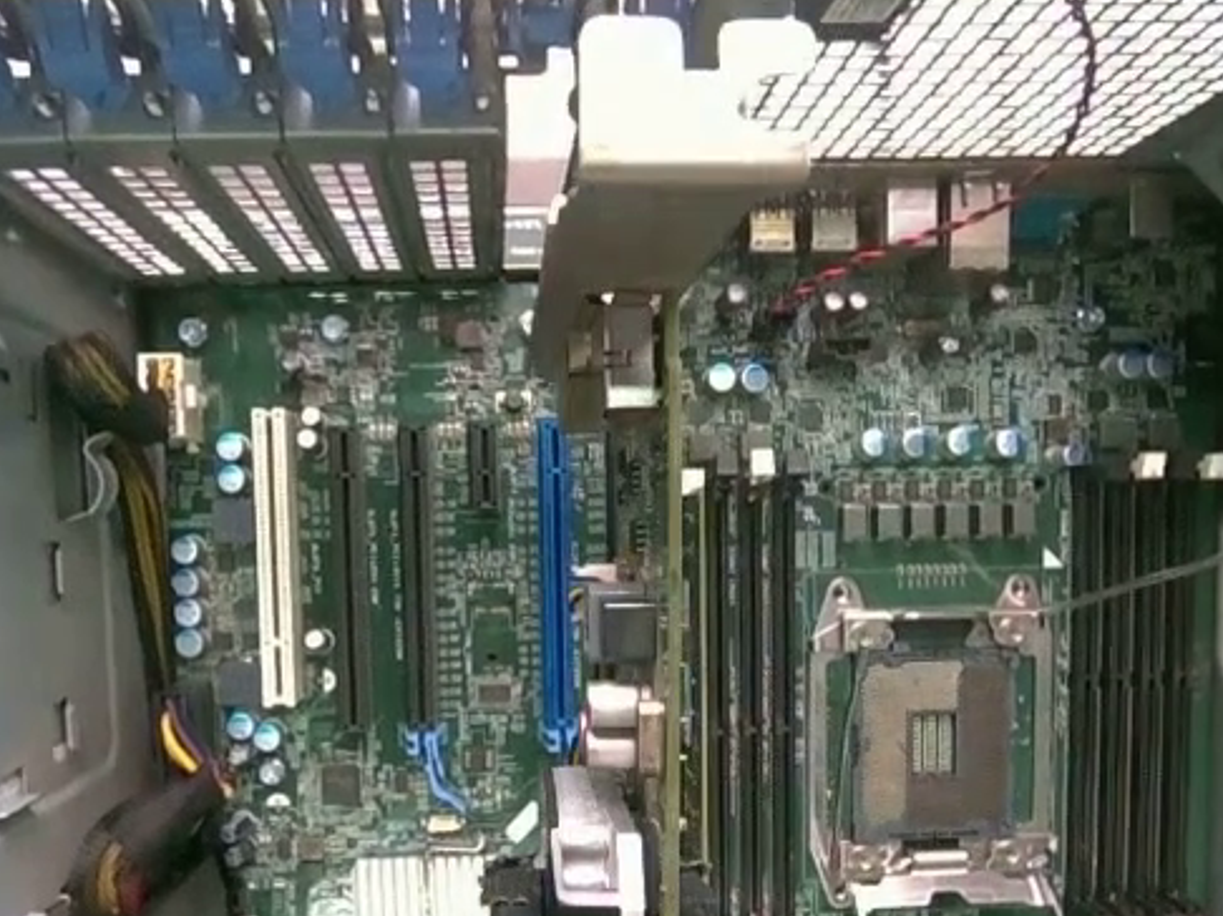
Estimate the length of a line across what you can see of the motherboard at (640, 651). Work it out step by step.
Actual span ≈ 31.8 cm
Endpoints: (182, 666), (1208, 634)
Span in pixels = sqrt((1208 - 182)^2 + (666 - 634)^2) = 1026 px
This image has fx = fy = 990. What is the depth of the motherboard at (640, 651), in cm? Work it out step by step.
Depth = focal length * actual span / span in pixels = 990 * 31.8 / 1026 = 30.7 cm
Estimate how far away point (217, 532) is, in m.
0.29
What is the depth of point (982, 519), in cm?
29.7
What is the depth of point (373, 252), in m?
0.27
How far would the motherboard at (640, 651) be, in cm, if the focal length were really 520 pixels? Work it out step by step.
Depth = focal length * actual span / span in pixels = 520 * 31.8 / 1026 = 16.1 cm
